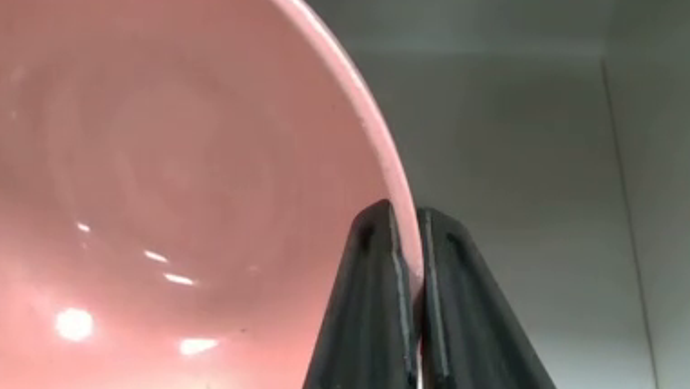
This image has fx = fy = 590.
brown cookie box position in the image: No brown cookie box visible.
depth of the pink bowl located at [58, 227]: 16.8 cm.
